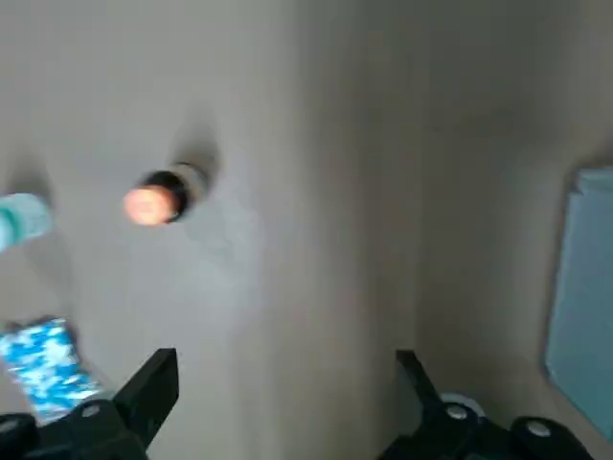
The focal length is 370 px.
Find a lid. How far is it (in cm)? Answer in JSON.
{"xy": [149, 205], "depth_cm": 28.1}
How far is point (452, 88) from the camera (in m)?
0.349
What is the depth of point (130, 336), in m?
0.422
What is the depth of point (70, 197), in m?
0.375
